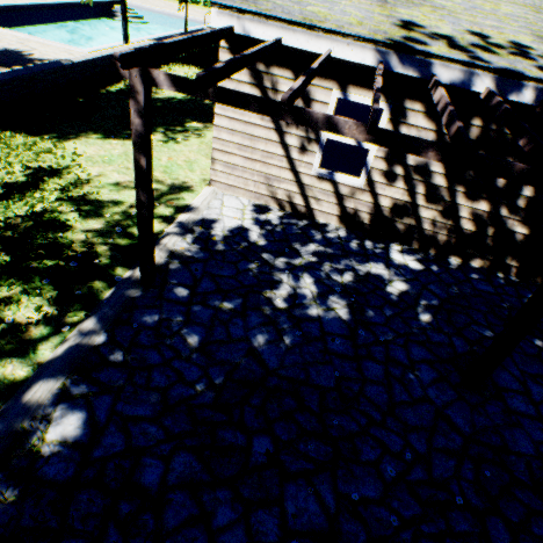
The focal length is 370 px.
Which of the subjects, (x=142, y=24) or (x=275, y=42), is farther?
(x=142, y=24)

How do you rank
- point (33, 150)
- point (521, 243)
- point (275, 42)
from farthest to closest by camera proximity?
point (33, 150) > point (521, 243) > point (275, 42)

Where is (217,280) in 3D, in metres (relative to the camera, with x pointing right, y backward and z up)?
(-0.86, -5.92, -0.12)

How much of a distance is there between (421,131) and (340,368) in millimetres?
4210

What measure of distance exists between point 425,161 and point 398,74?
5.21 ft

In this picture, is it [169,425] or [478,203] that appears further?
[478,203]

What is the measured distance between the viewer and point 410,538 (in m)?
3.74

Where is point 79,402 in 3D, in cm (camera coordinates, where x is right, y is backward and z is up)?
(-208, -414, -140)

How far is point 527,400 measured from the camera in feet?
17.1

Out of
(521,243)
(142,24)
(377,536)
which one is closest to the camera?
(377,536)

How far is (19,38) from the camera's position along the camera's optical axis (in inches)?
555

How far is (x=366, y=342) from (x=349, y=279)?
1.37 m

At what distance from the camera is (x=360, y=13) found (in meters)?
6.04

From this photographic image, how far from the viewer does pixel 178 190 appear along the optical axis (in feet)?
25.3

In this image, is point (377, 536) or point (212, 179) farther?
point (212, 179)

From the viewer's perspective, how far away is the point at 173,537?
3.43 metres

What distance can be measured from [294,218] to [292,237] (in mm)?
671

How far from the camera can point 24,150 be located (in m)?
7.77

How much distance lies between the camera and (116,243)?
617 cm

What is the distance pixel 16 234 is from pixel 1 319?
1.86m

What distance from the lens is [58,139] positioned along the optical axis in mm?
8489

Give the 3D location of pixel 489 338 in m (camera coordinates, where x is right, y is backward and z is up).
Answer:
(3.47, -6.00, -1.04)

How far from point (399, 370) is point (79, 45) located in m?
26.4
